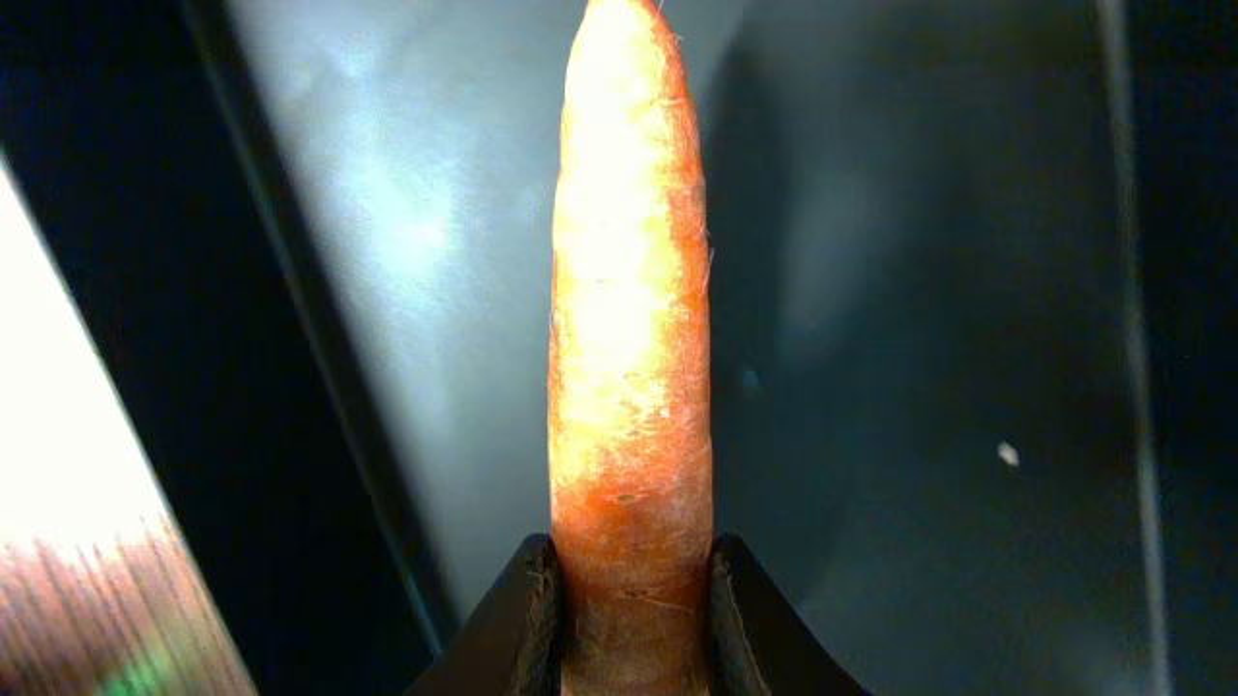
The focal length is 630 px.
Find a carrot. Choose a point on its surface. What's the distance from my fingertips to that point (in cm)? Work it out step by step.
Where the fingertips would meet: pixel (617, 571), depth ~ 9.5 cm
Carrot: pixel (629, 287), depth ~ 7.8 cm
Ahead = object depth - fingertip depth = 7.8 - 9.5 = -1.7 cm
Right of the fingertips ~ 0.2 cm
Down from the fingertips ~ -4.1 cm
Distance = sqrt(ahead**2 + right**2 + down**2) = sqrt((-1.7)**2 + 0.2**2 + (-4.1)**2) = 4.4 cm
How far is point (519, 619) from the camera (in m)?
0.07
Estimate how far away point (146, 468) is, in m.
0.09
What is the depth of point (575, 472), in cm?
8.1
